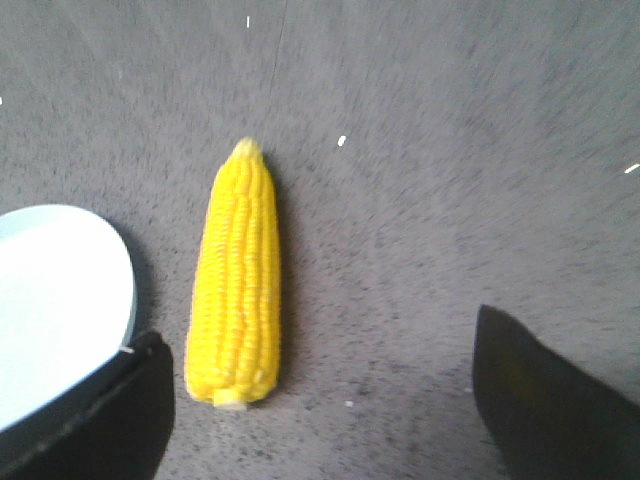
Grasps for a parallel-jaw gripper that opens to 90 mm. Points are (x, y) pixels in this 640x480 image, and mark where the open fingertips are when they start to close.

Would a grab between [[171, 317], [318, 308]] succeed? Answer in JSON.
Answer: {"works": true}

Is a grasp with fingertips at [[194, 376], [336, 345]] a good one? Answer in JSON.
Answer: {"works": false, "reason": "off_balance"}

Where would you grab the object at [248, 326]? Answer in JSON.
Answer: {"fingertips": [[196, 244], [306, 297]]}

